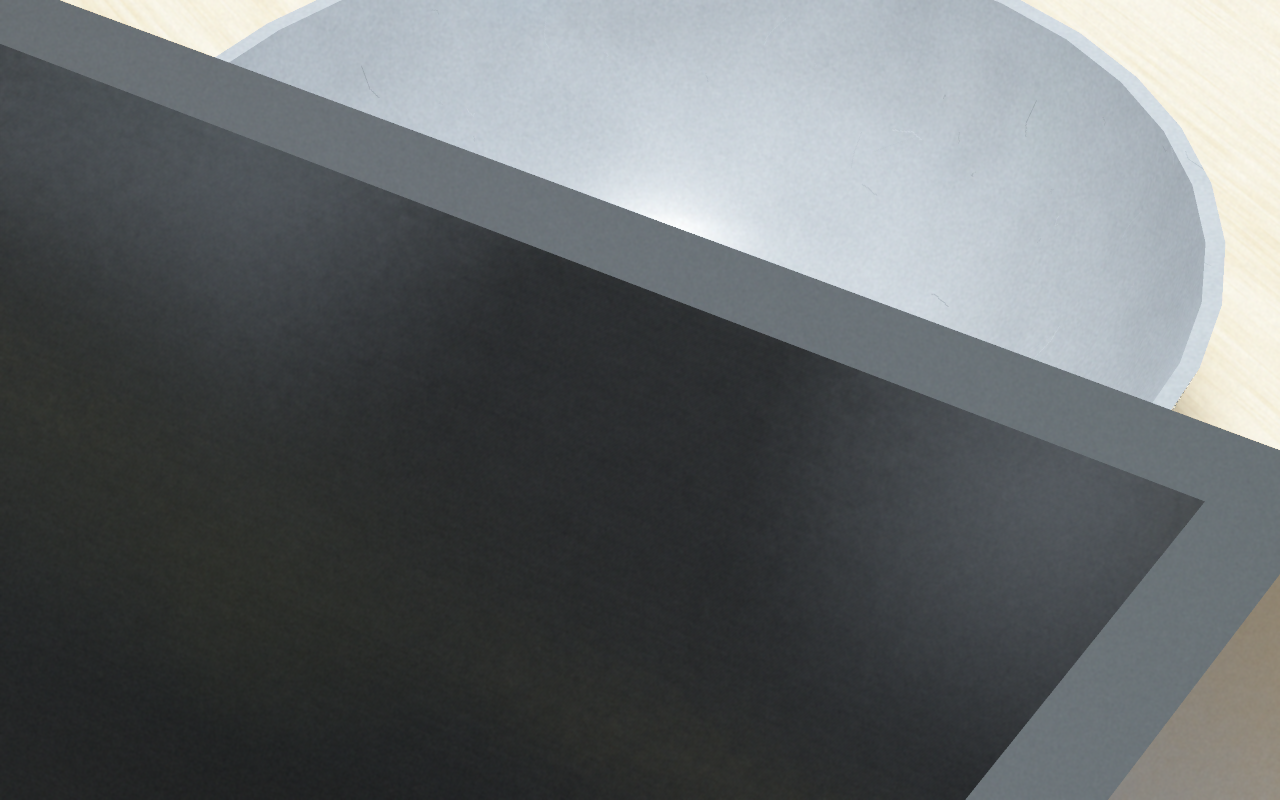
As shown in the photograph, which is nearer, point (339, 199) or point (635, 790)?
point (339, 199)

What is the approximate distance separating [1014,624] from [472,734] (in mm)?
84

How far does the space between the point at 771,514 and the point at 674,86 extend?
275 mm

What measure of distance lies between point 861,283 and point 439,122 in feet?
0.255

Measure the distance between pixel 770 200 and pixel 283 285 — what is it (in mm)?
248

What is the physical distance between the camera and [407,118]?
602 mm

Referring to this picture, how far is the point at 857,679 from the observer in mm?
350

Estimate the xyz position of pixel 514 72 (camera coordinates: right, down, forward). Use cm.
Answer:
(-2.2, -5.7, 60.8)

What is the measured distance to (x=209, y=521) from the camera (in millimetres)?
400

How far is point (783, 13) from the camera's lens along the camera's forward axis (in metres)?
0.606

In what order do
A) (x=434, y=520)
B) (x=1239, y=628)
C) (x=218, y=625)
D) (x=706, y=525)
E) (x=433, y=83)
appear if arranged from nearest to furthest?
1. (x=1239, y=628)
2. (x=706, y=525)
3. (x=434, y=520)
4. (x=218, y=625)
5. (x=433, y=83)

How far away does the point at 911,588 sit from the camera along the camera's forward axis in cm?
33.8

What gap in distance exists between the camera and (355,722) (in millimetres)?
406

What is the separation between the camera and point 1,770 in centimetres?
46.1

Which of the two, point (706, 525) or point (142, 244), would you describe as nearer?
point (706, 525)

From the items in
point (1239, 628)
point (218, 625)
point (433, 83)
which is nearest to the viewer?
point (1239, 628)

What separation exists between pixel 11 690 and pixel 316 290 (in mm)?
106

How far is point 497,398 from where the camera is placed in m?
0.358

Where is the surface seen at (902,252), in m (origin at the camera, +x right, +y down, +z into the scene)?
(0.044, -0.025, 0.596)

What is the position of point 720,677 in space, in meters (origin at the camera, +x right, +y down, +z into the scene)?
(0.008, 0.029, 0.363)

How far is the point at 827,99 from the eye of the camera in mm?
605

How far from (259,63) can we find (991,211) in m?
0.124

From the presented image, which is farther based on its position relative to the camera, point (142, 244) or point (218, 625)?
point (218, 625)
